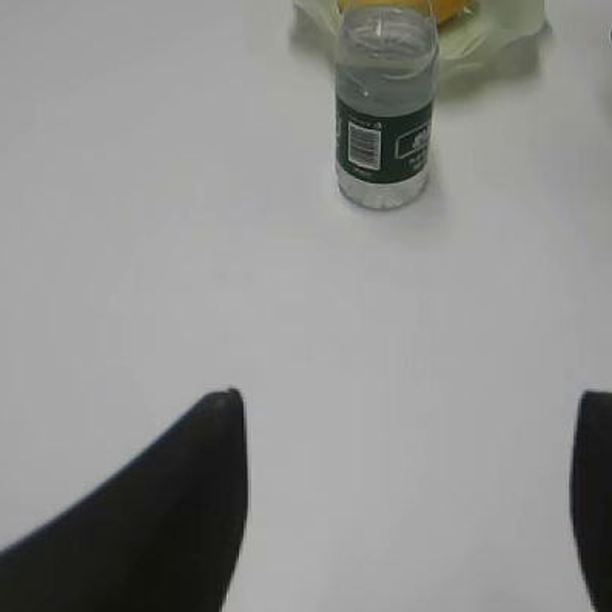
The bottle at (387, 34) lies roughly 0.303 meters from the fingertips.
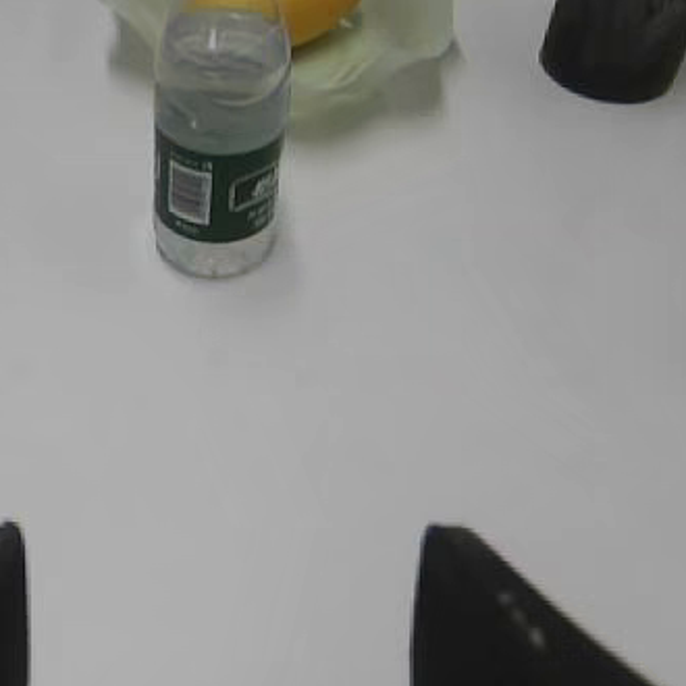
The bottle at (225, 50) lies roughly 0.310 meters from the fingertips.
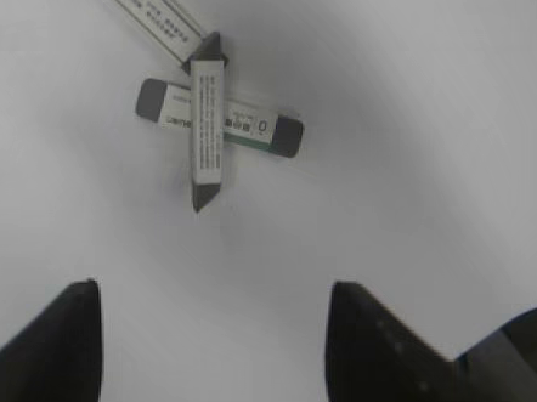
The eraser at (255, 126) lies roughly 0.103 meters from the fingertips.
